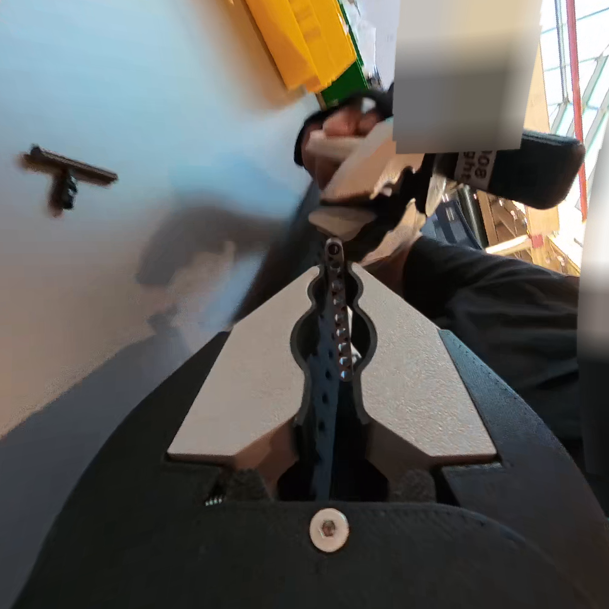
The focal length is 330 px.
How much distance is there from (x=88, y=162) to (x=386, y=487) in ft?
0.89

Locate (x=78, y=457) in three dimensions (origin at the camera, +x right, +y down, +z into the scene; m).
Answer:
(-0.068, 0.047, 0.113)

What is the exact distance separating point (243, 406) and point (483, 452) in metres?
0.05

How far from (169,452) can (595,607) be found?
7.1 cm

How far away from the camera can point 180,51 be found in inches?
9.69

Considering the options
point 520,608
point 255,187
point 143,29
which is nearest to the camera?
point 520,608

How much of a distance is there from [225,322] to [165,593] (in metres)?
0.15

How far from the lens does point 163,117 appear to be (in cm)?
20.4

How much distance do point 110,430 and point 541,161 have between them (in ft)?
0.86

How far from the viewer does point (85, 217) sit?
14.1 cm

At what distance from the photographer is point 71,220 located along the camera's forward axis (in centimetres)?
13.5

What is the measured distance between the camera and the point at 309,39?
0.44 meters

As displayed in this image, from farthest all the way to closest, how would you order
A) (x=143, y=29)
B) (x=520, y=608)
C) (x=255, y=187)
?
(x=255, y=187)
(x=143, y=29)
(x=520, y=608)

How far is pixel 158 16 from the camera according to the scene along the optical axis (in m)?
0.23

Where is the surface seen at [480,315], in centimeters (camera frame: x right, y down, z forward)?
(19.9, 1.2, 35.3)

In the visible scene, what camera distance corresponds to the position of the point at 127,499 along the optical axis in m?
0.06

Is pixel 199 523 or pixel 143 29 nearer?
pixel 199 523

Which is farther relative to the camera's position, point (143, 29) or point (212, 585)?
point (143, 29)

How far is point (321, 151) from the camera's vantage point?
17.9cm

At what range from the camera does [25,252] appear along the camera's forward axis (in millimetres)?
118

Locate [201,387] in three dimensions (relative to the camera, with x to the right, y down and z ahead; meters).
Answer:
(-0.023, 0.019, 0.082)

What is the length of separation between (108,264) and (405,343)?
12.1cm
